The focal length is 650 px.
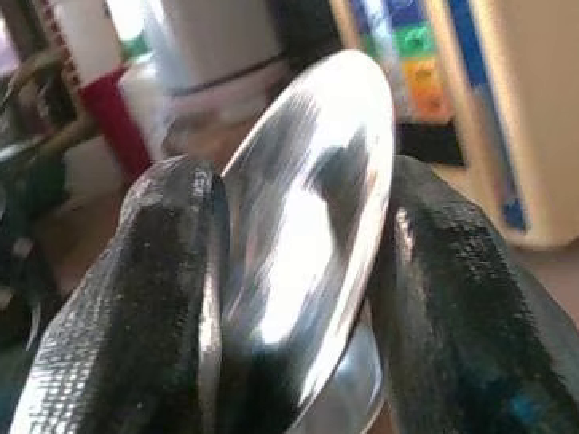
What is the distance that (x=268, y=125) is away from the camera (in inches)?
5.27

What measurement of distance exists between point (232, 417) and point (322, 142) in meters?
0.048

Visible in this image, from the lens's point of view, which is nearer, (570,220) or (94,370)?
(94,370)

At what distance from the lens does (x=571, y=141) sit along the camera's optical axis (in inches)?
14.22

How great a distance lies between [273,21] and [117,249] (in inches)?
19.76

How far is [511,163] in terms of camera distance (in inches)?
14.22

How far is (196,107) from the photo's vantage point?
515mm

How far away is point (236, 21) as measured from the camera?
0.526 meters

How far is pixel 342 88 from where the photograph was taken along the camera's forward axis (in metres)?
0.108

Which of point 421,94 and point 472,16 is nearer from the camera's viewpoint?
point 472,16

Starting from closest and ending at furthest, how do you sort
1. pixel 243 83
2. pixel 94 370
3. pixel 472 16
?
pixel 94 370, pixel 472 16, pixel 243 83

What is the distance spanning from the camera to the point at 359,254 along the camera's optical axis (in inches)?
3.09

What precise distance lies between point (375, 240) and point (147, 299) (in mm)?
29

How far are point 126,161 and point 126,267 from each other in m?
0.744

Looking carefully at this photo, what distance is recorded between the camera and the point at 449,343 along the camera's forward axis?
0.064m

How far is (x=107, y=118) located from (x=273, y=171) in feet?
2.242

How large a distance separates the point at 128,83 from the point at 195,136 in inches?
6.96

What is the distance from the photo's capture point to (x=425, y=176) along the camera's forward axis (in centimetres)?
8.9

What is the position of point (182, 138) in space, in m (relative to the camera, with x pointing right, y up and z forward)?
(-0.091, 0.068, 0.528)

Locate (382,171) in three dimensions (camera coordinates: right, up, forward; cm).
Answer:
(1.2, 0.6, 8.3)

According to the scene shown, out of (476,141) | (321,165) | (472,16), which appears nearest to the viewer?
(321,165)

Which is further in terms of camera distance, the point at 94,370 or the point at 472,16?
the point at 472,16

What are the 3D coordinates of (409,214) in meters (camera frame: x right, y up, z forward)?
(0.014, 0.000, 0.077)
